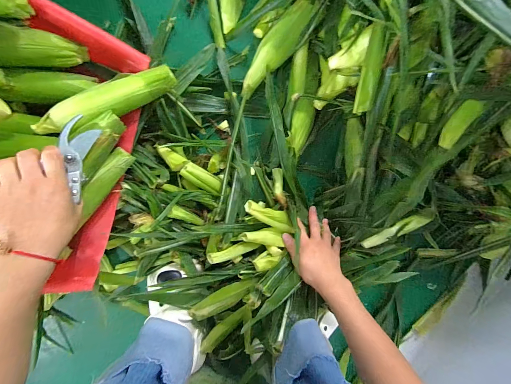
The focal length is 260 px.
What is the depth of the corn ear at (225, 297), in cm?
48.0
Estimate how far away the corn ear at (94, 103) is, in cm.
39.6
